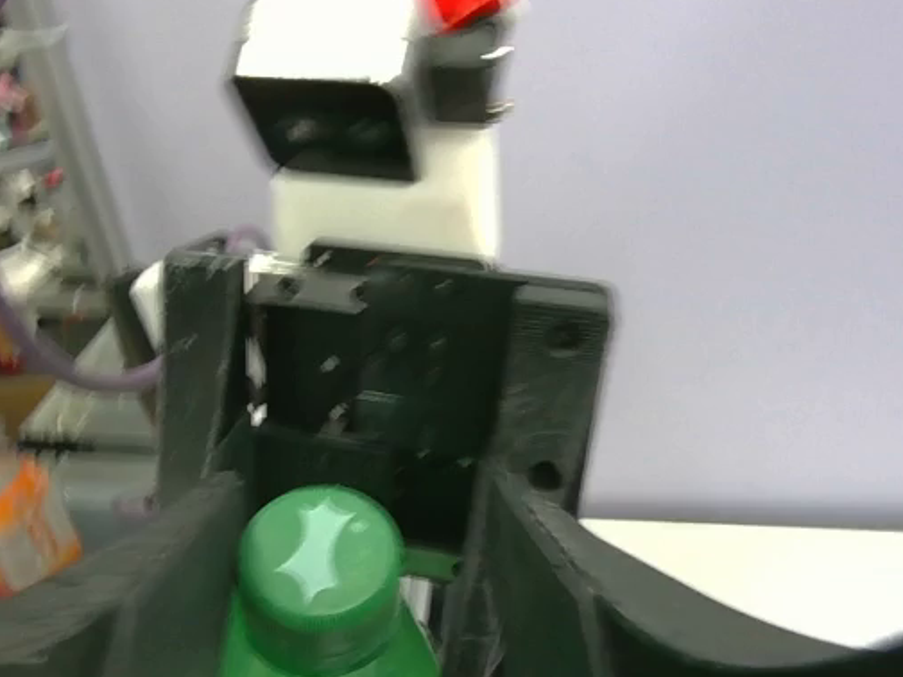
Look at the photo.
Is the list [the bottle at pixel column 8, row 516, the green cap at pixel column 319, row 557] already sorted by image x from largest to smallest, with x growing rightward? no
If objects are stored in an array ordered by image column, with index 0 at the left, which gets the last index: the bottle at pixel column 8, row 516 or the green cap at pixel column 319, row 557? the green cap
